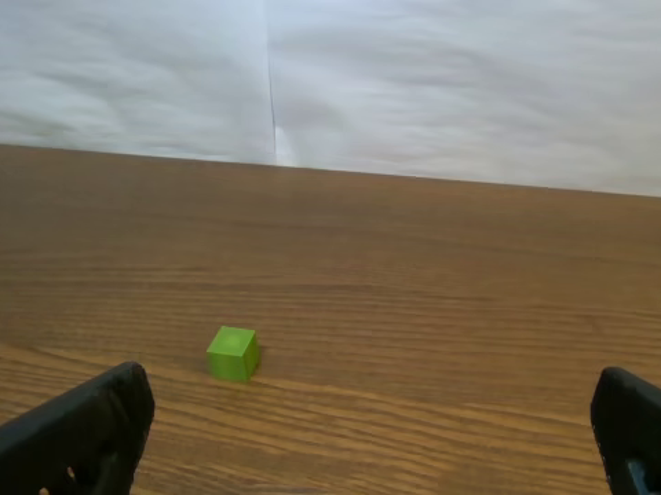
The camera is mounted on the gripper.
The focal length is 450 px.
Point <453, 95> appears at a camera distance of 0.56 metres.
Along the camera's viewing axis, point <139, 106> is 0.68 metres out.
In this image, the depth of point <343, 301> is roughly 0.40 metres.
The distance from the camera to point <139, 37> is 0.62 metres.
